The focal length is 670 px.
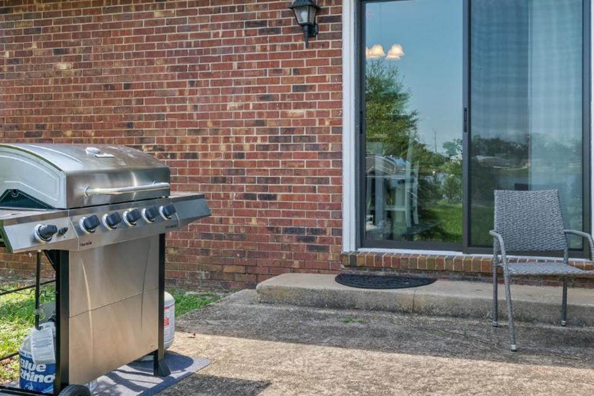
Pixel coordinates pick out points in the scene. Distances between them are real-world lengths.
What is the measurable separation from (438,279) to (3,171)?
133 inches

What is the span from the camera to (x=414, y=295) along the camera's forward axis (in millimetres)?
4806

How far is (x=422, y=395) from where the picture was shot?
10.7 ft

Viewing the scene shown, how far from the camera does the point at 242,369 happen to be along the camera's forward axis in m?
3.71

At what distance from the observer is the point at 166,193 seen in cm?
339

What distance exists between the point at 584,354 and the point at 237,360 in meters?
1.99

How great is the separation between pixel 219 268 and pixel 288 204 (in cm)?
88

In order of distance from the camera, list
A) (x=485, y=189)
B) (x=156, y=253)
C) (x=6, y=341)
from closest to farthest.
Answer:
(x=156, y=253) < (x=6, y=341) < (x=485, y=189)

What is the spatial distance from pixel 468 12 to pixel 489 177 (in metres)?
1.32

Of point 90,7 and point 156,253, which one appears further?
point 90,7

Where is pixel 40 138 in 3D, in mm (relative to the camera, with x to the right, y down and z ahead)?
(-2460, -579, 6693)

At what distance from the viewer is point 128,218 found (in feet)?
10.1

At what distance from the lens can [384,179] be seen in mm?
5628

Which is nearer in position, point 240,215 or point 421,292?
point 421,292

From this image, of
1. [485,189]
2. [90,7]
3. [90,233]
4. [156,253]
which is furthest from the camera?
[90,7]

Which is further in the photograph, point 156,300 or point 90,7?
point 90,7

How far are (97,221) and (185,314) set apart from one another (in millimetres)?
2261

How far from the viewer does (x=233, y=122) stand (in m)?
5.94

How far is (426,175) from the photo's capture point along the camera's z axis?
549cm

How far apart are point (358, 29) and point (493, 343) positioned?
2.81 m

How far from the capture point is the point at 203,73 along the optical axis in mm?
6030

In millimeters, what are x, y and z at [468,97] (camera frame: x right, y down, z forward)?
(1363, -797, 5206)

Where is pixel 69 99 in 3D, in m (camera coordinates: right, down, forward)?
(-2.16, -0.94, 6.57)
